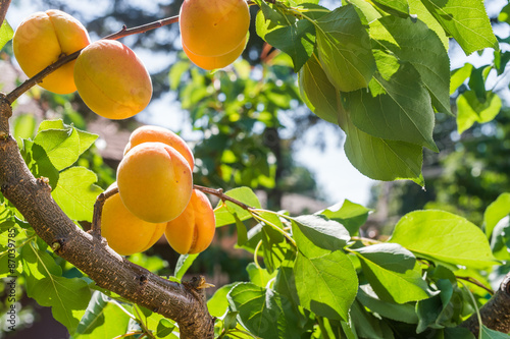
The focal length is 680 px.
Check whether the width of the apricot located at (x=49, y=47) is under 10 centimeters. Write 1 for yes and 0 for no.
1
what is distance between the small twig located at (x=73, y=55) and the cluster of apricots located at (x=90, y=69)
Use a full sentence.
The distance separating the small twig located at (x=73, y=55) and the cluster of apricots located at (x=90, y=69) is roughly 2.4 centimeters.
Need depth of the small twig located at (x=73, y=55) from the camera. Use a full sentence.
The small twig located at (x=73, y=55) is at a depth of 37.2 centimeters.
